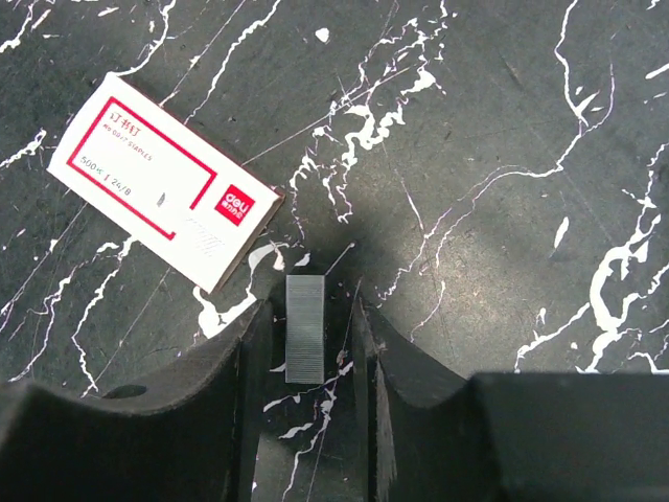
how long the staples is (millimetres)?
37mm.
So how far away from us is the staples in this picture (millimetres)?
154mm.
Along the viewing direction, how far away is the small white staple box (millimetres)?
144mm.
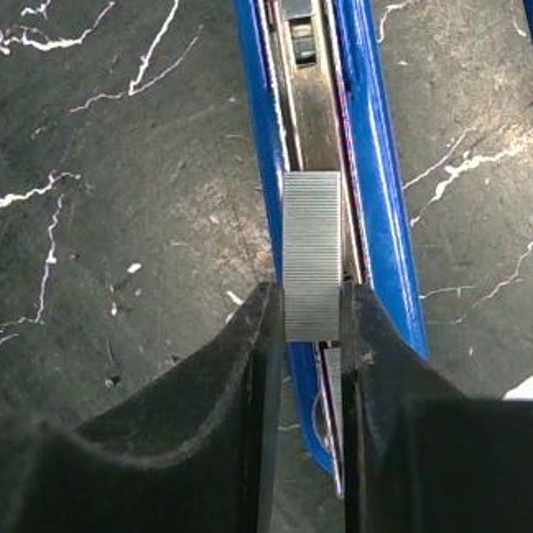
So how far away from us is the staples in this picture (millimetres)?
145mm.
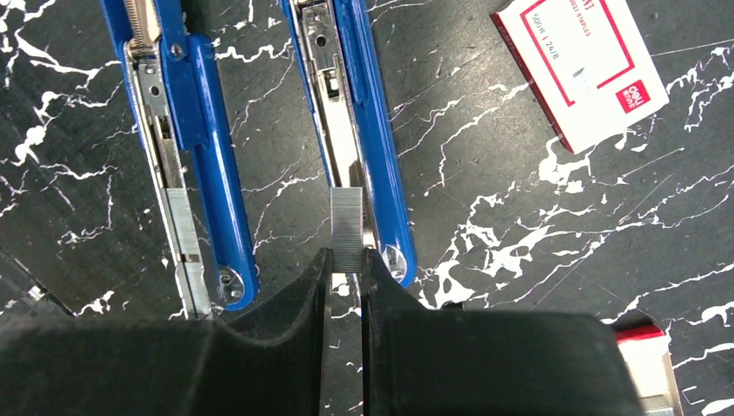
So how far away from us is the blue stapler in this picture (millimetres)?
171mm.
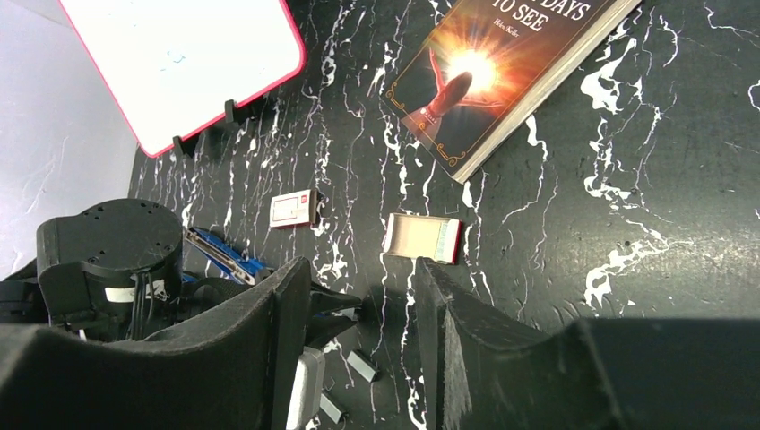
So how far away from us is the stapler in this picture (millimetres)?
514mm.
